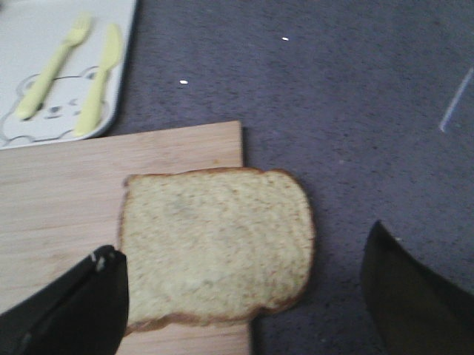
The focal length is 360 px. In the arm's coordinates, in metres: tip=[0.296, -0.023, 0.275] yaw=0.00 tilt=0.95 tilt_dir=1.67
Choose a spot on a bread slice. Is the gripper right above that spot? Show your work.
Bread slice: pixel (216, 240)
Going straight down, the gripper lands at: (276, 345)
Error right in the picture ≈ -0.036 m
Error up in the picture ≈ 0.064 m
Picture right, in the arm's axes = (cos(yaw), sin(yaw)) = (cos(0.00), sin(0.00)) = (1.000, 0.000)
Picture up, in the arm's axes = (-sin(yaw), cos(yaw)) = (0.000, 1.000)
Move = error right × picture right + error up × picture up = -0.036 × (1.000, 0.000) + 0.064 × (0.000, 1.000) = (-0.036, 0.064) m
New position = tip + move = (0.296, -0.023) + (-0.036, 0.064) = (0.260, 0.041) m
Length of the move = √((-0.036)² + 0.064²) = 0.073 m
Lined up (within 0.02 m)? 0.073 ≥ 0.02, so no
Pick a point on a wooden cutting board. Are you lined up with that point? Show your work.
Wooden cutting board: pixel (61, 188)
Going straight down, the gripper lands at: (276, 345)
Error right in the picture ≈ -0.176 m
Error up in the picture ≈ 0.125 m
Picture right, in the arm's axes = (cos(yaw), sin(yaw)) = (cos(0.00), sin(0.00)) = (1.000, 0.000)
Picture up, in the arm's axes = (-sin(yaw), cos(yaw)) = (0.000, 1.000)
Move = error right × picture right + error up × picture up = -0.176 × (1.000, 0.000) + 0.125 × (0.000, 1.000) = (-0.176, 0.125) m
New position = tip + move = (0.296, -0.023) + (-0.176, 0.125) = (0.120, 0.102) m
Length of the move = √((-0.176)² + 0.125²) = 0.216 m
Lined up (within 0.02 m)? 0.216 ≥ 0.02, so no
